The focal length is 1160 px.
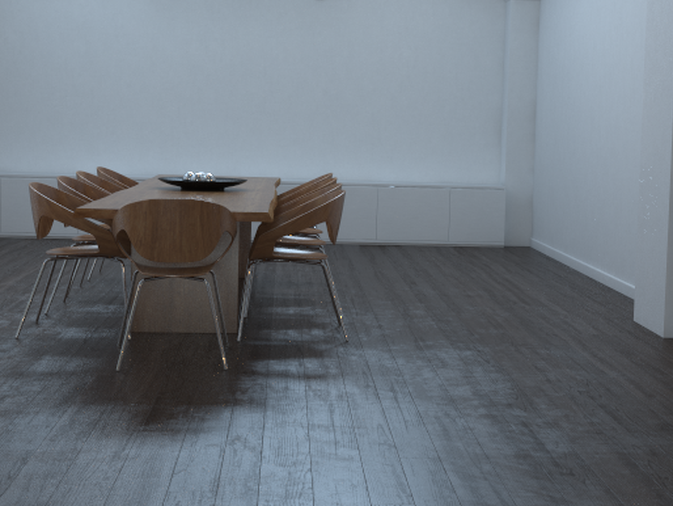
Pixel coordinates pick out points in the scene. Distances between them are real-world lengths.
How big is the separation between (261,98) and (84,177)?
13.2 feet

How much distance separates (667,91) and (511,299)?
208cm

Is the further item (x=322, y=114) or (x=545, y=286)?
(x=322, y=114)

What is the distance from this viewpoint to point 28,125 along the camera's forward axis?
471 inches

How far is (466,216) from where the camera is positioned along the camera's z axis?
11794 mm

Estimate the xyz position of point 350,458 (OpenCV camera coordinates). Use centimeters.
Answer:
(5, 74, 428)

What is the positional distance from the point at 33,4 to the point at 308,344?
6811 mm

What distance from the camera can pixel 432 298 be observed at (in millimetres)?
8238

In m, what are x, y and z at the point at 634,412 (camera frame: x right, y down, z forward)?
(1.30, 0.69, 5.02)

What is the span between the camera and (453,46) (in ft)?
39.5

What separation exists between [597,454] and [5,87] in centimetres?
903

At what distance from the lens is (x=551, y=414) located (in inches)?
195

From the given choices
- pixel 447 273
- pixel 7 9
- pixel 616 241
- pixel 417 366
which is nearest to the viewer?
pixel 417 366

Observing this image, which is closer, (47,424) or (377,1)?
(47,424)

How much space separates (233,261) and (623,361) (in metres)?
2.25

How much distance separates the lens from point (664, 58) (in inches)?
270

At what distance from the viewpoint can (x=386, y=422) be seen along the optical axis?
4.79 metres

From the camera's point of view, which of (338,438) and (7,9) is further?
(7,9)

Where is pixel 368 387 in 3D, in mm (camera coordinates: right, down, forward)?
(151, 620, 5420)

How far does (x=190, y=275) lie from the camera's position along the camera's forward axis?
19.0 feet

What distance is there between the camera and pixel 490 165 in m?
12.2

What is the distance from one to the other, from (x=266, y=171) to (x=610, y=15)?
4328 mm

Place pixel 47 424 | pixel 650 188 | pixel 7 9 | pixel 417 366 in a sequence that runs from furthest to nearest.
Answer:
pixel 7 9
pixel 650 188
pixel 417 366
pixel 47 424
